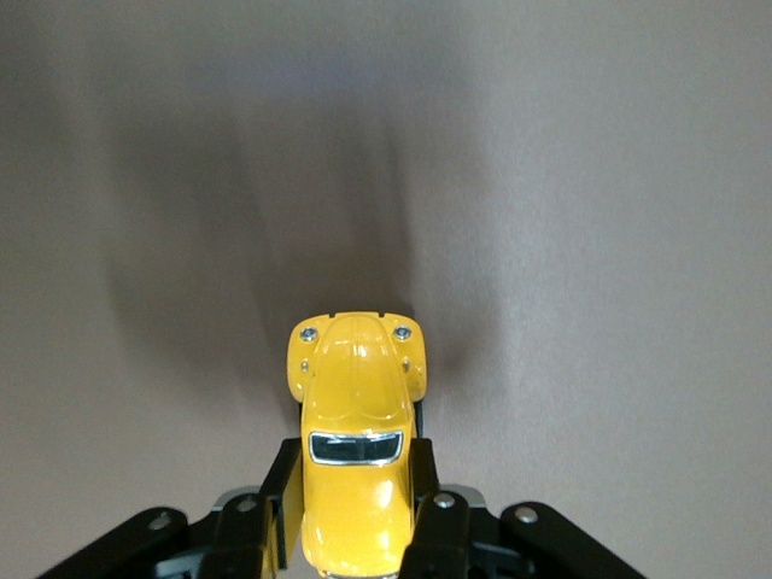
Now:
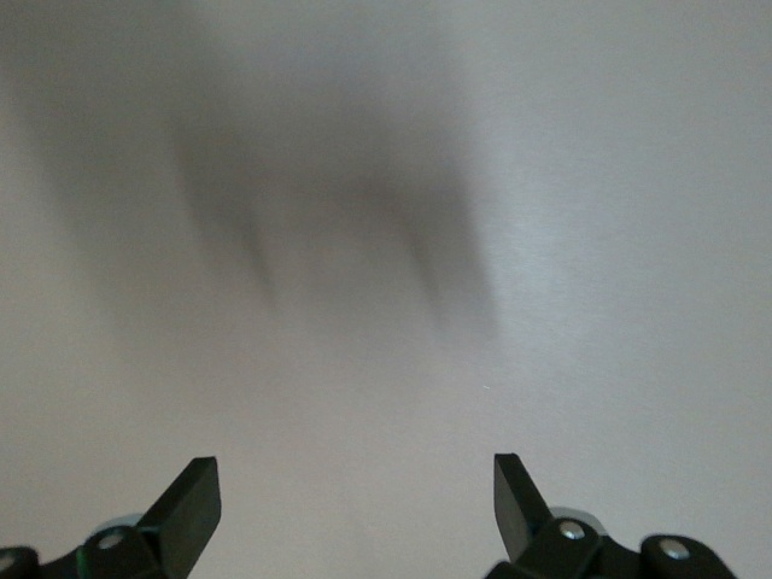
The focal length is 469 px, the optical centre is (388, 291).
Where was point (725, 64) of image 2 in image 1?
out of view
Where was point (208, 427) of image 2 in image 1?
out of view
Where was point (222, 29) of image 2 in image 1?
[244, 62]
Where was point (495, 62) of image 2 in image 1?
[685, 193]
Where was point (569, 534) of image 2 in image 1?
on the gripper
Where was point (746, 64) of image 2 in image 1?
out of view
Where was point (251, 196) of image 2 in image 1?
[258, 335]
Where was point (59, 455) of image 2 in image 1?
out of view
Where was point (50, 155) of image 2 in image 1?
out of view
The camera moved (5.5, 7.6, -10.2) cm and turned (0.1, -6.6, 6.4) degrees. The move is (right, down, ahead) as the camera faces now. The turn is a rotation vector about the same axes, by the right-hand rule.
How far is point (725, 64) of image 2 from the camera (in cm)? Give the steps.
In image 1: out of view, so can't triangulate
Depth ≈ 22.9 cm
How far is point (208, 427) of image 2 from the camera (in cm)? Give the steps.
In image 1: out of view, so can't triangulate
Depth ≈ 30.6 cm
